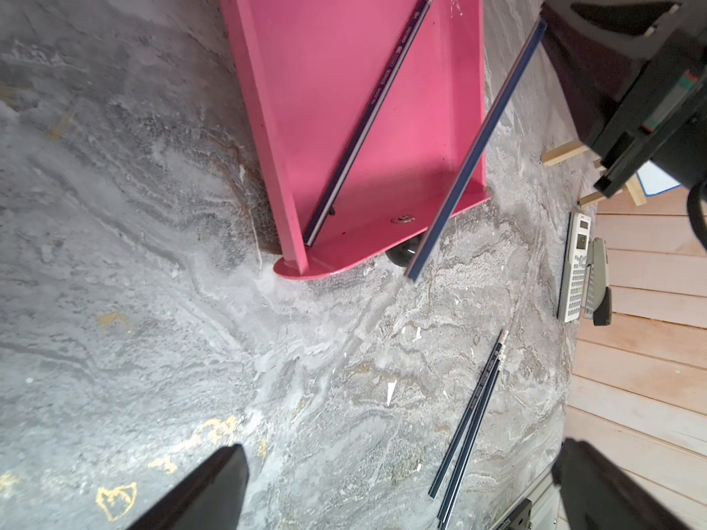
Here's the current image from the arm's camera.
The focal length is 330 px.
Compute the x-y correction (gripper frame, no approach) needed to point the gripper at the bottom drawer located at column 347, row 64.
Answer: Left by 31 mm, up by 98 mm
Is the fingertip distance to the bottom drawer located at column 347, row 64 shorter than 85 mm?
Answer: No
